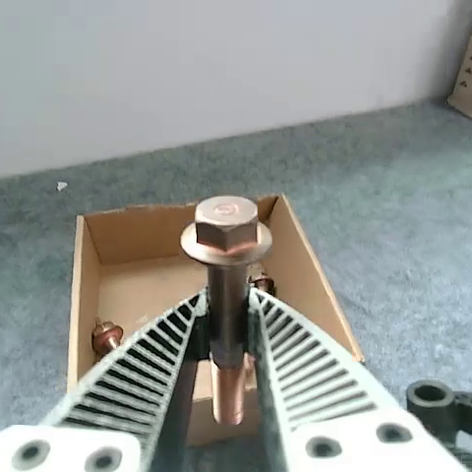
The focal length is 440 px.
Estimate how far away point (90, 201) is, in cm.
40.8
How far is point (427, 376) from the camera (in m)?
0.294
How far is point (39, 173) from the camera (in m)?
0.435
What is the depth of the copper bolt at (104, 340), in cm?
26.7
